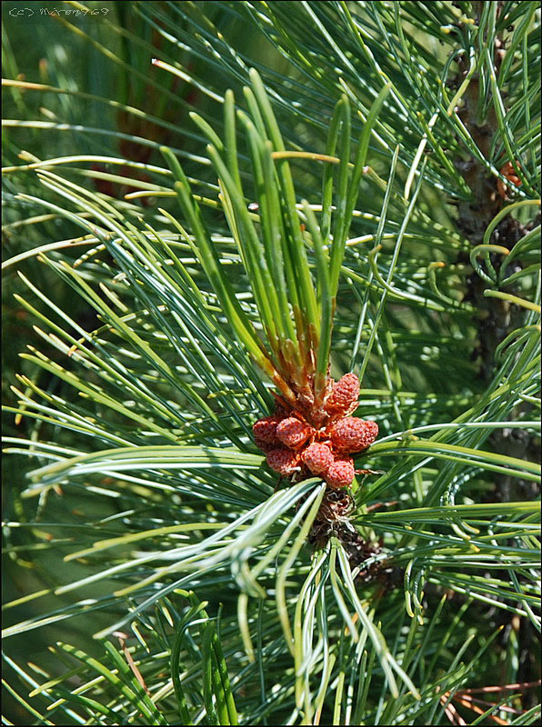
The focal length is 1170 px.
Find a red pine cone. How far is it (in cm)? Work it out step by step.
Position in the image: (353, 433)
Edge pixels: (331, 436), (377, 431)
Size in pixels = √((377 - 331)² + (436 - 431)²) = 46 px
Physical size ≈ 1.2 cm
Depth = focal length × physical size / size in pixels = 1170 × 1.2 / 46 = 30.5 cm
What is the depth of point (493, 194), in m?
0.382
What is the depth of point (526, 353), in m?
0.293
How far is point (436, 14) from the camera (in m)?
0.391
